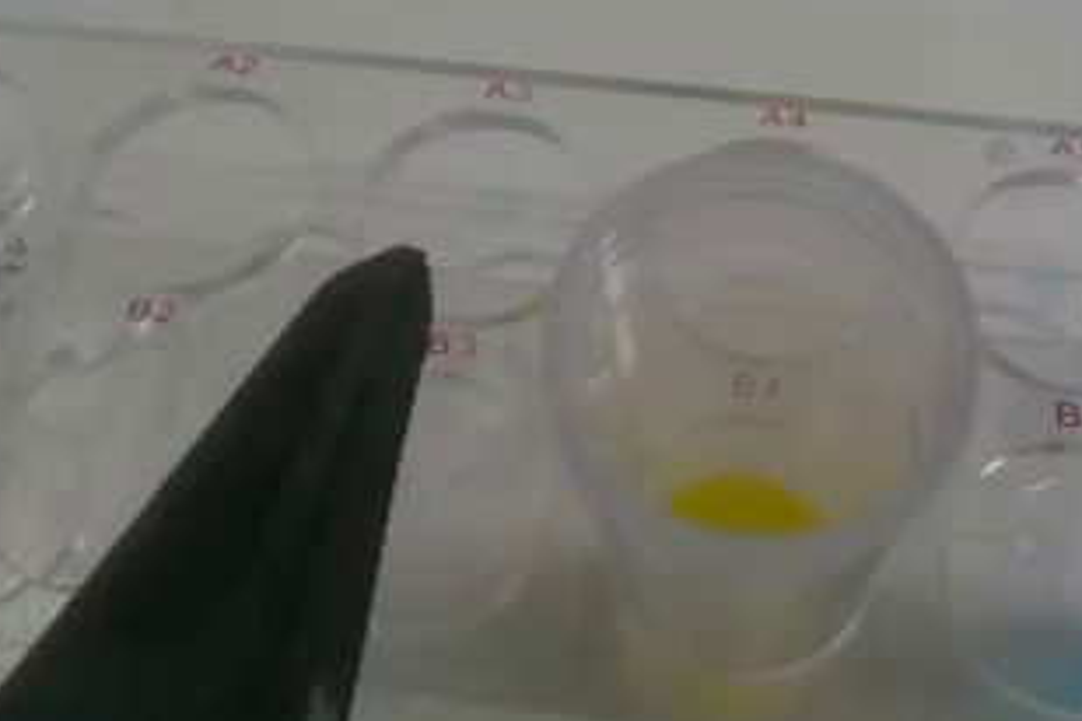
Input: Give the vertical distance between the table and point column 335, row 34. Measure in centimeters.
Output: 0.0 centimeters
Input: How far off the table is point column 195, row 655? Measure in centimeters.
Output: 11.9 centimeters
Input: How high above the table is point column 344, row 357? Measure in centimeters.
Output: 10.5 centimeters
